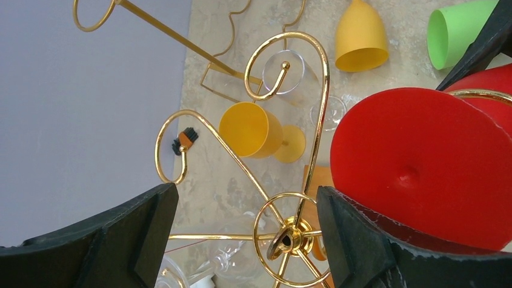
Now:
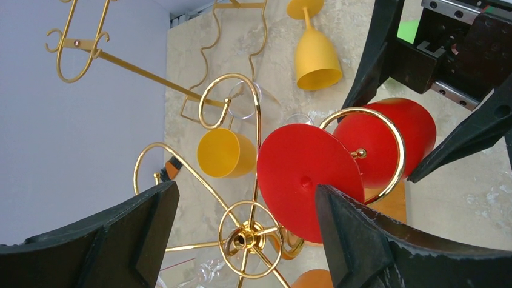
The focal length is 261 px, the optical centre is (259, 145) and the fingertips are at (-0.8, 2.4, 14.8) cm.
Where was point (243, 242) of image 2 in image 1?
[290, 244]
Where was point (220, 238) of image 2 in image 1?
[255, 232]
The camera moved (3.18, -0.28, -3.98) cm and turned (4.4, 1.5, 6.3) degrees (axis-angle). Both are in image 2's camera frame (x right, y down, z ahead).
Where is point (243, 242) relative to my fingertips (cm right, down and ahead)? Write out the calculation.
Same point in image 1: (290, 244)
Lens distortion: small
Without the rotation = (290, 244) rotated by (-4.4, -1.5, -6.3) degrees = (296, 263)
Parallax in x = 296 − 243 = 53 px
Pixels from centre = 296 − 259 = 37 px
Depth = (focal length × move right − pixels from centre × move ahead) / parallax = (261 × 3.18 − 37 × (-3.98)) / 53 = (829.98 − (-147.26)) / 53 = 977.24 / 53 = 18.4 cm
Right of the camera = (x − centre x) × depth / focal length = (243 − 259) × 18.4 / 261 = -1.1 cm
Down from the camera = (y − centre y) × depth / focal length = (242 − 145) × 18.4 / 261 = 6.8 cm
From the fingertips = (right, down, depth) − fingertips = (-1.1, 6.8, 18.4) − (-0.8, 2.4, 14.8) = (-0.3, 4.4, 3.6) cm
Between the fingers? no
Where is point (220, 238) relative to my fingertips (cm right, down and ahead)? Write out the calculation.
Same point in image 1: (255, 232)
Lens distortion: small
Without the rotation = (255, 232) rotated by (-4.4, -1.5, -6.3) degrees = (259, 255)
Parallax in x = 259 − 220 = 39 px
Pixels from centre = 259 − 259 = 0 px
Depth = (focal length × move right − pixels from centre × move ahead) / parallax = (261 × 3.18 − 0 × (-3.98)) / 39 = (829.98 − 0) / 39 = 829.98 / 39 = 21.3 cm
Right of the camera = (x − centre x) × depth / focal length = (220 − 259) × 21.3 / 261 = -3.2 cm
Down from the camera = (y − centre y) × depth / focal length = (238 − 145) × 21.3 / 261 = 7.6 cm
From the fingertips = (right, down, depth) − fingertips = (-3.2, 7.6, 21.3) − (-0.8, 2.4, 14.8) = (-2.4, 5.2, 6.5) cm
Between the fingers? no
